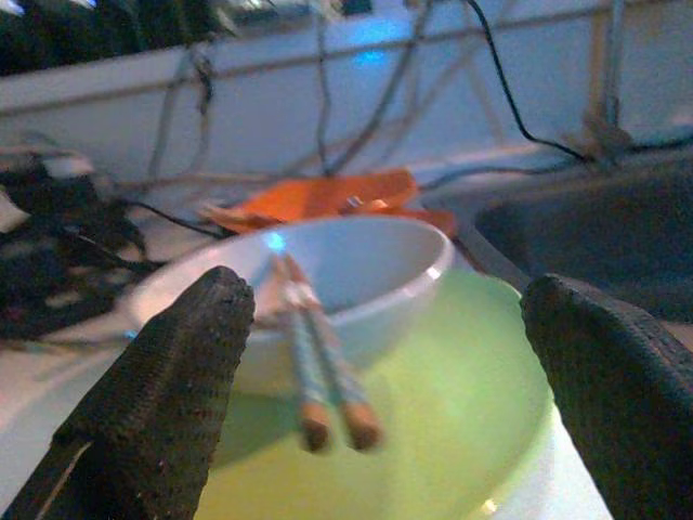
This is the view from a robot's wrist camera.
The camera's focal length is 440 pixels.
Taking depth into account, the spot at (187,112) and the spot at (292,59) are 15.3 centimetres apart.
The camera's distance to the spot at (13,280) comes out to 34.5 centimetres.
The distance separating the spot at (13,280) and the spot at (2,449) is roughly 16.4 centimetres.
Seen from the camera, the spot at (292,59) lies at a depth of 53.6 centimetres.
The range from the camera to the spot at (187,112) is 56.3 centimetres.
From the lens, the spot at (270,239) is about 28.7 centimetres away.
The spot at (270,239) and the spot at (331,155) sit about 32.1 centimetres from each other.
In camera coordinates, the spot at (2,449) has a depth of 23.2 centimetres.
